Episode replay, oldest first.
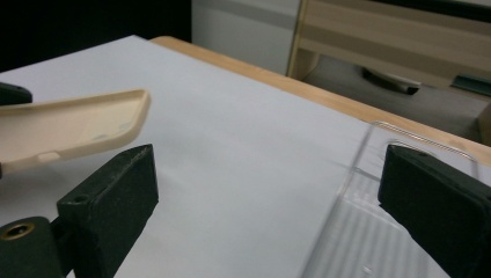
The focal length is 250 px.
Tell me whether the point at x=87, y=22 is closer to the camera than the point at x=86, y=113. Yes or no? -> No.
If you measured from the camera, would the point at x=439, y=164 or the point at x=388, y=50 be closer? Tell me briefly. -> I'd say the point at x=439, y=164.
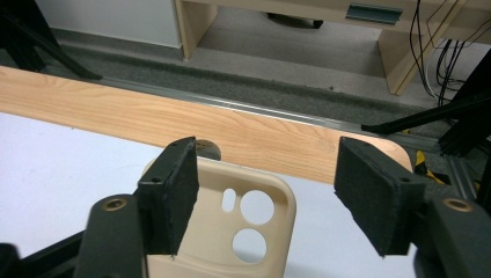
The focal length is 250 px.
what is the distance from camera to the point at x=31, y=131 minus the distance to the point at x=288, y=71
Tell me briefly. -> Depth difference is -1155 mm.
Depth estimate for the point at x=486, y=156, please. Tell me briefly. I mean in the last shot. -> The point at x=486, y=156 sits about 1109 mm away.
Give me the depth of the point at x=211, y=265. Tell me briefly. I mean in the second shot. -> 136 mm from the camera.
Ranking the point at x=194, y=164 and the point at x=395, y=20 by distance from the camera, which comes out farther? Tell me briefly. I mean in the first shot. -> My answer is the point at x=395, y=20.
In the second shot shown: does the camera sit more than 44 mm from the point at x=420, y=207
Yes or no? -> Yes.
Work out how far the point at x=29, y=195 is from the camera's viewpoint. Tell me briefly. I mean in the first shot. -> It's 253 mm away.
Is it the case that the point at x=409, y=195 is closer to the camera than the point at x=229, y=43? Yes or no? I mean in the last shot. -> Yes.
